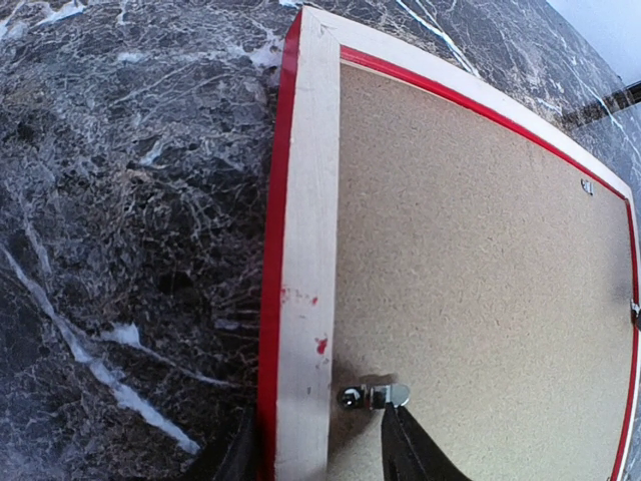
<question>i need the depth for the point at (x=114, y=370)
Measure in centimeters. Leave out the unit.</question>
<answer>8.4</answer>
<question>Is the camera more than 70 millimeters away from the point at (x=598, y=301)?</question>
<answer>yes</answer>
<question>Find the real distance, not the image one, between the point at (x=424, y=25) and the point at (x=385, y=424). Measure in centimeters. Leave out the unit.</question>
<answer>19.3</answer>
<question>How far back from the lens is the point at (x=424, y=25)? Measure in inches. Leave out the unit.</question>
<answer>6.3</answer>
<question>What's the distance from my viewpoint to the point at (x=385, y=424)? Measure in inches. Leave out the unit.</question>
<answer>3.5</answer>
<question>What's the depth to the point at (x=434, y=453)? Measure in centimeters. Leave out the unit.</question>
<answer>6.3</answer>
